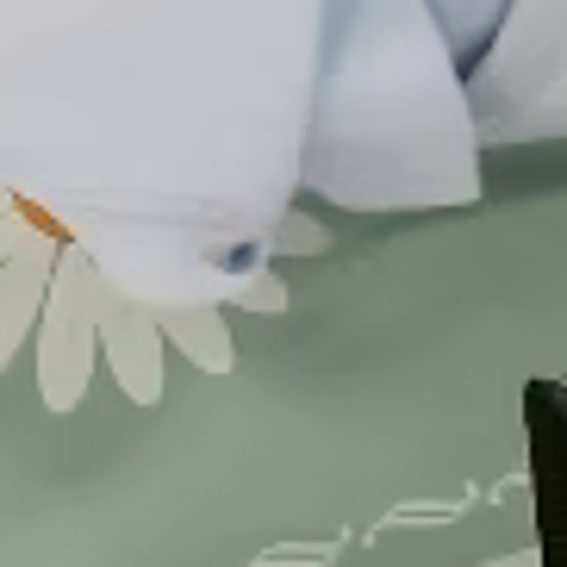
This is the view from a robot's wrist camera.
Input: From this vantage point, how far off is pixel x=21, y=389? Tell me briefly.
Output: The estimated depth of pixel x=21, y=389 from the camera is 0.384 m.
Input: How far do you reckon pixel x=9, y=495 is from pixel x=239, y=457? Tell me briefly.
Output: The segment joining pixel x=9, y=495 and pixel x=239, y=457 has a length of 0.060 m.
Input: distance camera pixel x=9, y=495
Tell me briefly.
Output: The depth of pixel x=9, y=495 is 0.388 m.
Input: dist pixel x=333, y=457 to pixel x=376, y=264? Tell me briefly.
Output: The direct distance between pixel x=333, y=457 and pixel x=376, y=264 works out to 0.053 m.
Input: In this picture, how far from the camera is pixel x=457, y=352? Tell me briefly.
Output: From the lens, pixel x=457, y=352 is about 0.400 m away.
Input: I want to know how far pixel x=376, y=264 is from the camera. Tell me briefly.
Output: The depth of pixel x=376, y=264 is 0.393 m.
